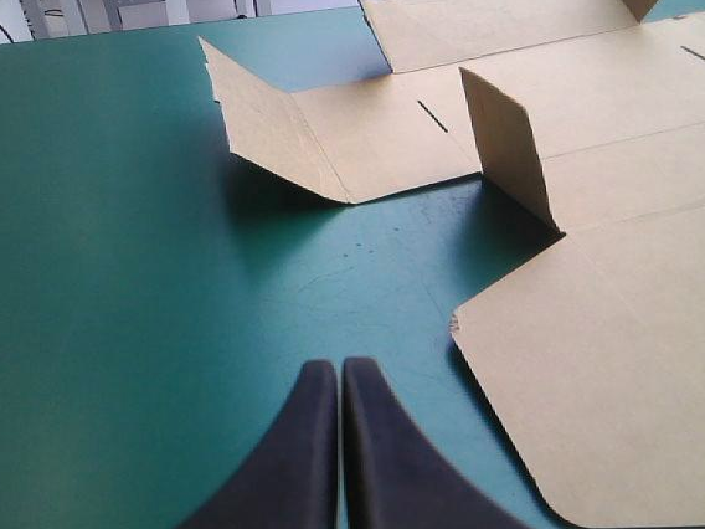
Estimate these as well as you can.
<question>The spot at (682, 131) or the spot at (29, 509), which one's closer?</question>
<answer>The spot at (29, 509)</answer>
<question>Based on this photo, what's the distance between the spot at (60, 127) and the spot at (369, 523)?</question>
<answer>54.4 cm</answer>
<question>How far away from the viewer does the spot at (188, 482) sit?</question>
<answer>28.0 cm</answer>
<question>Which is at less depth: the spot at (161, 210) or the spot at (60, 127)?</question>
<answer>The spot at (161, 210)</answer>
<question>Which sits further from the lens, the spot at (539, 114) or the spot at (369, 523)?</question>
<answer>The spot at (539, 114)</answer>
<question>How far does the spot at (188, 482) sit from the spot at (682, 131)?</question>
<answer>43.0 cm</answer>
